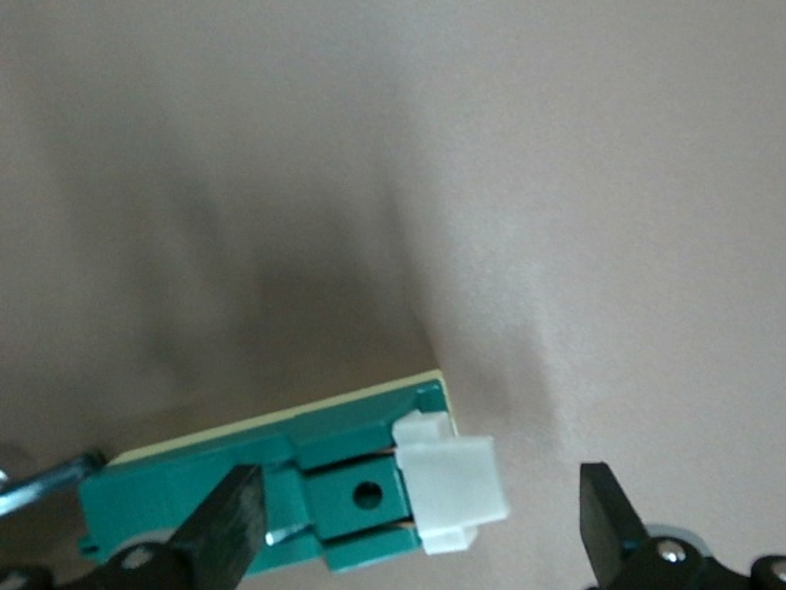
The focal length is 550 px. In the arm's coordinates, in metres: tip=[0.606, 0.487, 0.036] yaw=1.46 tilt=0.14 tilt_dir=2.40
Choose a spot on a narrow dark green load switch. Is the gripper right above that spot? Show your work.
Narrow dark green load switch: at (374, 479)
Where the gripper would land: (422, 483)
Gap right in the image: about -0.013 m
Gap up in the image: about 0.003 m
Image right, in the arm's axes = (cos(yaw), sin(yaw)) = (cos(1.46), sin(1.46)) = (0.111, 0.994)
Image up, in the arm's axes = (-sin(yaw), cos(yaw)) = (-0.994, 0.111)
Move = gap right * image right + gap up * image up = -0.013 * (0.111, 0.994) + 0.003 * (-0.994, 0.111) = (-0.004, -0.013) m
Target = tip + move = (0.606, 0.487) + (-0.004, -0.013) = (0.602, 0.474) m
Length of the move = sqrt((-0.004)^2 + (-0.013)^2) = 0.014 m
Lined up (within 0.02 m)? 0.014 < 0.02, so yes
